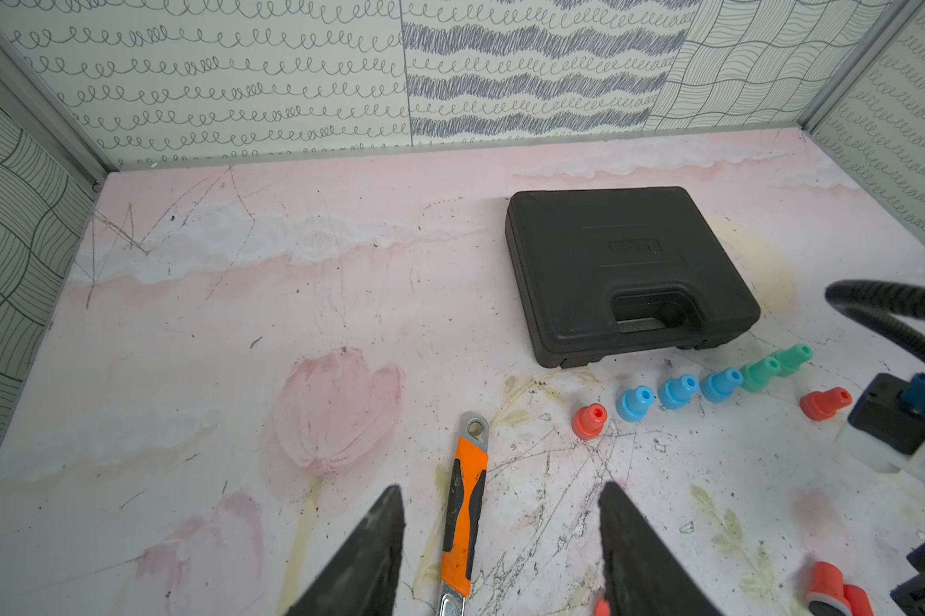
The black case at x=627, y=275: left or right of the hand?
right

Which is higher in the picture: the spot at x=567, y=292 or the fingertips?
the spot at x=567, y=292

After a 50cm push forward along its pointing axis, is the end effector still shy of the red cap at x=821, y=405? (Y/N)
N

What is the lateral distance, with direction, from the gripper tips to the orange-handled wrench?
left 2.6cm

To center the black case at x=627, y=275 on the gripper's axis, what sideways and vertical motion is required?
right 12.6cm, then down 5.1cm

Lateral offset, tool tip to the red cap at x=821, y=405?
right 32.5cm

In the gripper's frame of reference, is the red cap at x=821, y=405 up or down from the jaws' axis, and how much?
down 16.3cm

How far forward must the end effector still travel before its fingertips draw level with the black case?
27.0cm

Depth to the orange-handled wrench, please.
30.4cm

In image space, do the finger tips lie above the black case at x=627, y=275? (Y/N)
N

